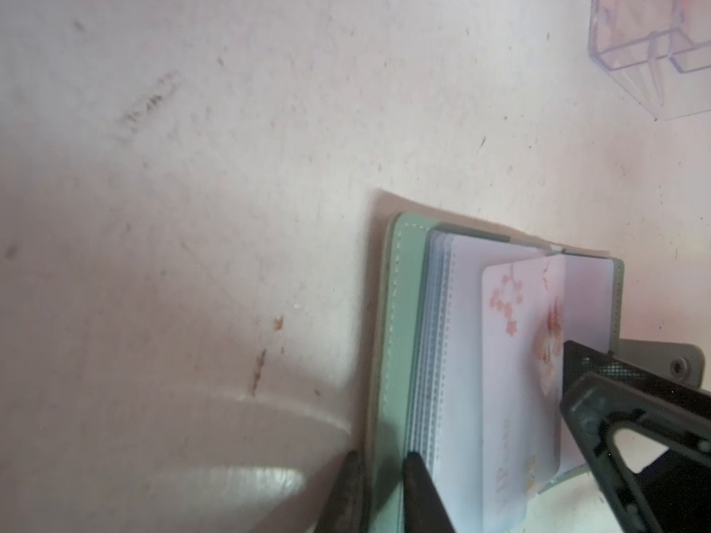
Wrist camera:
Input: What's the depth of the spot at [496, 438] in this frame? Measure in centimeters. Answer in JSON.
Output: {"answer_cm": 11.0}
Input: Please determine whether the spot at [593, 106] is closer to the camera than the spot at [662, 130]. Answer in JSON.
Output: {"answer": true}
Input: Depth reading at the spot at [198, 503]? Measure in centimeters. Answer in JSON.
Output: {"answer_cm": 7.6}
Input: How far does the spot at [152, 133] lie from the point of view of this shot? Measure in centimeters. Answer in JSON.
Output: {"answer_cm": 6.8}
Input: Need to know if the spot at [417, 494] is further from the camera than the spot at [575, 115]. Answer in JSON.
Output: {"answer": false}
